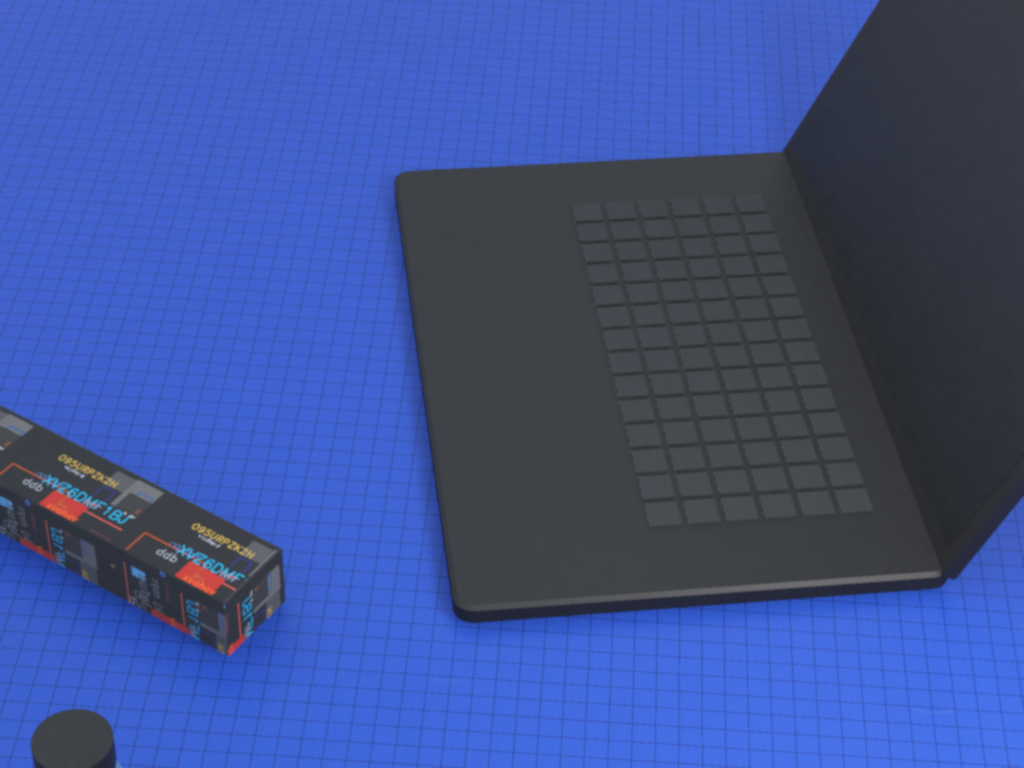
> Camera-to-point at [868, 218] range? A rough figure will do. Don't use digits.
One hundred eighteen centimetres
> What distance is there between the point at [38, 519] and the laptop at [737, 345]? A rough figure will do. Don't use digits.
Thirty-eight centimetres
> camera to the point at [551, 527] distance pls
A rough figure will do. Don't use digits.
One hundred five centimetres
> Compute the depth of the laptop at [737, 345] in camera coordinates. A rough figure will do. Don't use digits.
One hundred fifteen centimetres
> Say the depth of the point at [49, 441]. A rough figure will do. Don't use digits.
One hundred five centimetres
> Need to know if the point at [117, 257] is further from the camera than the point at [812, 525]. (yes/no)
Yes
